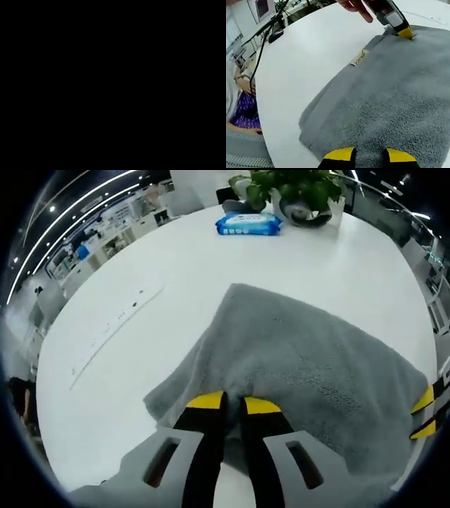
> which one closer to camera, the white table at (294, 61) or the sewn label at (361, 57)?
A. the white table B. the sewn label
B. the sewn label
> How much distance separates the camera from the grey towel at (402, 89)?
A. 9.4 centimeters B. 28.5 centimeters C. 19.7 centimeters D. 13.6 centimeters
D. 13.6 centimeters
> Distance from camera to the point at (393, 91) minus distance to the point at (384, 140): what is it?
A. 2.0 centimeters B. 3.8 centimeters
B. 3.8 centimeters
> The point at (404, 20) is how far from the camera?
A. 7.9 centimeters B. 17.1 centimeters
B. 17.1 centimeters
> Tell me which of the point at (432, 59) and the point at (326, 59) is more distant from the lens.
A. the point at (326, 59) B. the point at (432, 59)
A. the point at (326, 59)
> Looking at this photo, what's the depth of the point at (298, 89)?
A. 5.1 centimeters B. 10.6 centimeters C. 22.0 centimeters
C. 22.0 centimeters
